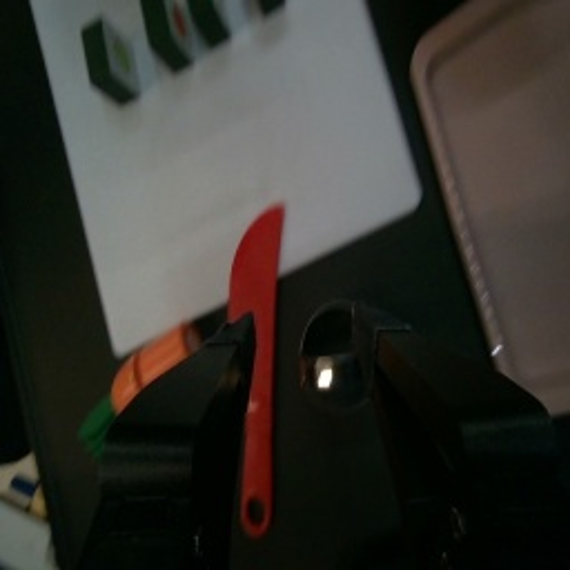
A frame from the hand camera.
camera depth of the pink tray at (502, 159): 0.239 metres.
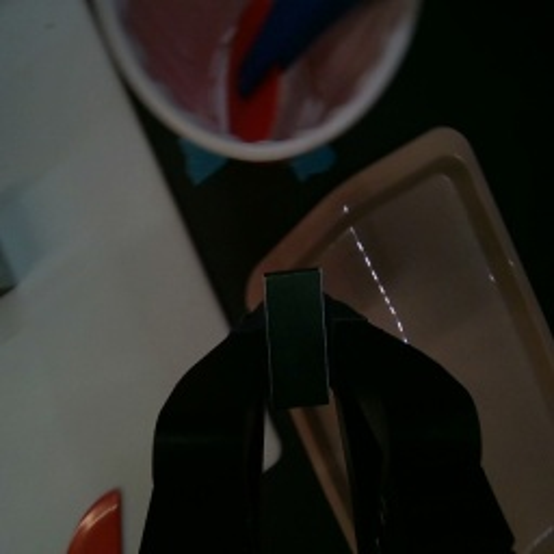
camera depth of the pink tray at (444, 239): 0.204 metres.
